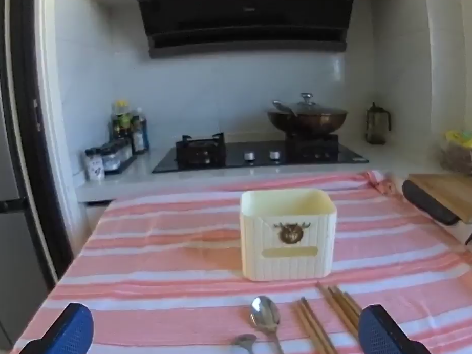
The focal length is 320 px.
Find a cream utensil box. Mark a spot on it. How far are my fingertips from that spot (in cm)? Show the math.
Where the fingertips would meet: at (223, 299), depth ≈ 13.1 cm
Cream utensil box: at (287, 227), depth ≈ 49.5 cm
Forward = object depth - fingertip depth = 49.5 - 13.1 = 36.4 cm
Right of the fingertips ≈ 10.1 cm
Down from the fingertips ≈ -1.7 cm
Total distance = sqrt(forward^2 + right^2 + down^2) = sqrt(36.4^2 + 10.1^2 + (-1.7)^2) = 37.8 cm
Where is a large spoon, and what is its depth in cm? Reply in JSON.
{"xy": [265, 315], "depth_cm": 43.8}
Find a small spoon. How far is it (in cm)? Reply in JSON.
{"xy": [245, 341], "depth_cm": 40.9}
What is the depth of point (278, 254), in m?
0.519
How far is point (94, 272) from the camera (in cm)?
59.4
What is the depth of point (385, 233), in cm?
64.8
